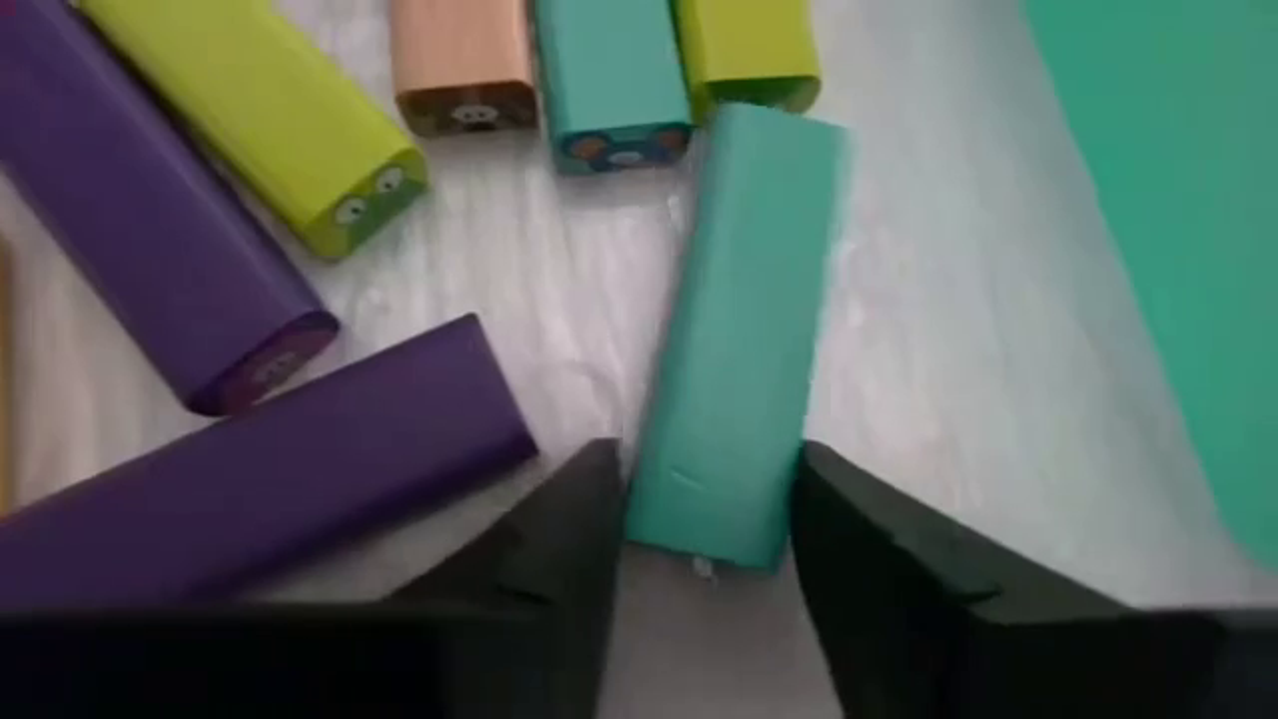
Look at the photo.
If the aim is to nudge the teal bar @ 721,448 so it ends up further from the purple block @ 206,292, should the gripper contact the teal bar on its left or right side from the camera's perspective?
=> Left.
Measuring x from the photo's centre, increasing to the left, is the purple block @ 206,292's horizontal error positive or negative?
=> Positive.
